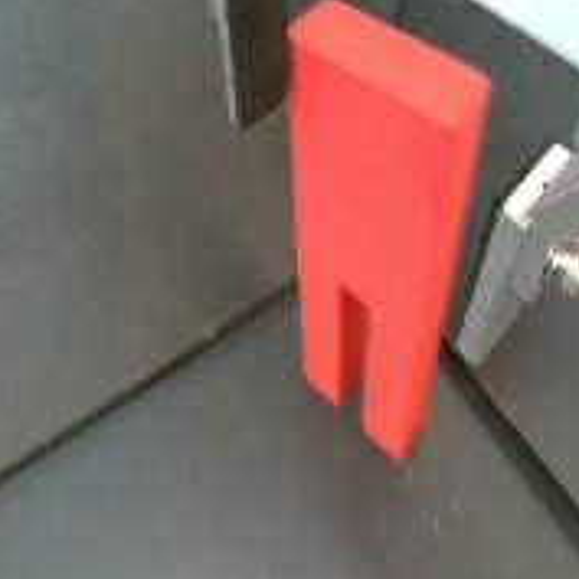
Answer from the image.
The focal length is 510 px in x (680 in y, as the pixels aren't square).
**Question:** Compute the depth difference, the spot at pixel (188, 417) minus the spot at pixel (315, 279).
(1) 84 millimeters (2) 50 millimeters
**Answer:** 2

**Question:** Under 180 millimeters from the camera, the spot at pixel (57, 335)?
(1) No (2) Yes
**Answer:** 1

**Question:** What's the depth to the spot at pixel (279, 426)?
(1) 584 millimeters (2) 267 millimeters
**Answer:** 2

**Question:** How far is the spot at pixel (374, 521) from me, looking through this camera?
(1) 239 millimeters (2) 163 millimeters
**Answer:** 1

